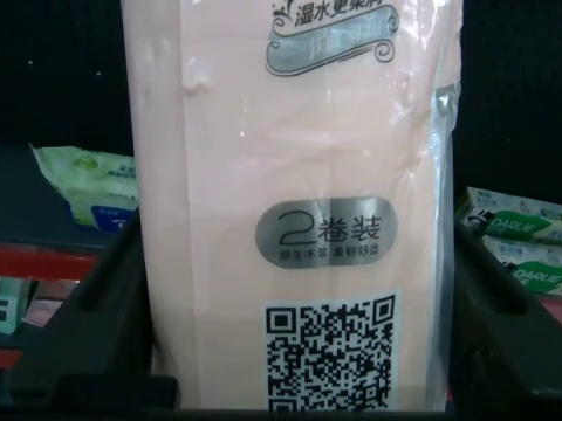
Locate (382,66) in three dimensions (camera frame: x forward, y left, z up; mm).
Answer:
(72, -18, 27)

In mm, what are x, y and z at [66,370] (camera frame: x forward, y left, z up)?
(64, 37, -28)

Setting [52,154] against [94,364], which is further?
[52,154]

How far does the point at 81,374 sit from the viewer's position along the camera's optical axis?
63 mm

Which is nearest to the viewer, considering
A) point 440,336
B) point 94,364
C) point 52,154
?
point 94,364

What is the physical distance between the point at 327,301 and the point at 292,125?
3.6 centimetres

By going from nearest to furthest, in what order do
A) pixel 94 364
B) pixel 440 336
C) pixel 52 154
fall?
pixel 94 364
pixel 440 336
pixel 52 154

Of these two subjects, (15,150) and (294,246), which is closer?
(294,246)

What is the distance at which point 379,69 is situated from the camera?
72 mm

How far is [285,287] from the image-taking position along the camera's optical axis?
7.7 cm

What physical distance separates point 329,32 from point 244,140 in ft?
0.080

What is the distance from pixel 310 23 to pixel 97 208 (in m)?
0.341

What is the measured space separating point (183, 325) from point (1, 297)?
0.788m

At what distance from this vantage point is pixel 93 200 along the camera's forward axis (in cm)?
34.8

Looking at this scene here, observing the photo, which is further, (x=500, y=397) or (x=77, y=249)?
(x=77, y=249)

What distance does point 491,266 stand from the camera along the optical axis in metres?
0.092

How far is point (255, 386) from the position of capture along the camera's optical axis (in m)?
0.083

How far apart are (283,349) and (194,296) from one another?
0.071ft

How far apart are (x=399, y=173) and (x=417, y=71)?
0.020m

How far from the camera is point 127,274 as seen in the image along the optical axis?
3.40 inches

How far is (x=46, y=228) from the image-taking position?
40.9cm

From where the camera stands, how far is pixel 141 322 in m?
0.084

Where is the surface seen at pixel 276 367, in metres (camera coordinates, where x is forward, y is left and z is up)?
(0.082, 0.001, -0.034)
